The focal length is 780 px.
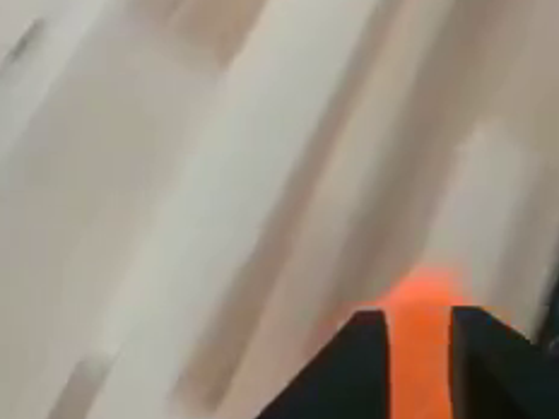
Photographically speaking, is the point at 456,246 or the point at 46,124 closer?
the point at 46,124

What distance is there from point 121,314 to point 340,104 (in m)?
0.10

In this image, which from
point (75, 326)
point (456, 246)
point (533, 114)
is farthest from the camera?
point (533, 114)

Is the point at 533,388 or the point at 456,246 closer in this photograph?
the point at 533,388

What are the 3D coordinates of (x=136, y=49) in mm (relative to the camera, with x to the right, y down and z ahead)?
(-45, -51, 254)

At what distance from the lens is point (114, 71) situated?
249 millimetres

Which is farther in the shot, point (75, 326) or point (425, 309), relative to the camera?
point (425, 309)

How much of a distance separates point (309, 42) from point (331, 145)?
1.51 inches

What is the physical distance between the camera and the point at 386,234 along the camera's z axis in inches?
10.81

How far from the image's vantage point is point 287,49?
10.79 inches

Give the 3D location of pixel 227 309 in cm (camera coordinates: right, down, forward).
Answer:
(-1.6, 3.1, 24.8)

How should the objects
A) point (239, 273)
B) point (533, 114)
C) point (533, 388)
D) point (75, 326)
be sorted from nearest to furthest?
point (533, 388) → point (75, 326) → point (239, 273) → point (533, 114)

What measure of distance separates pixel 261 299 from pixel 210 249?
23 millimetres

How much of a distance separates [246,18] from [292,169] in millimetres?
55

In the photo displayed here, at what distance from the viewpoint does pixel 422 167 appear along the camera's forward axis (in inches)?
11.23

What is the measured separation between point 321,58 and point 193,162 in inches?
2.46

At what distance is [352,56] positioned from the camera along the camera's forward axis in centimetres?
28.4

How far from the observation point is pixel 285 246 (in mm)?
259

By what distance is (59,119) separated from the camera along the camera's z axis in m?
0.24

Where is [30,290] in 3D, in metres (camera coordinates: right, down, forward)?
(-0.070, 0.023, 0.228)

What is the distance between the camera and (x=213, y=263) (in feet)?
0.82

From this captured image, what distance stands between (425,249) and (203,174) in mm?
85

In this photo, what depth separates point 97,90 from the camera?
0.809 ft
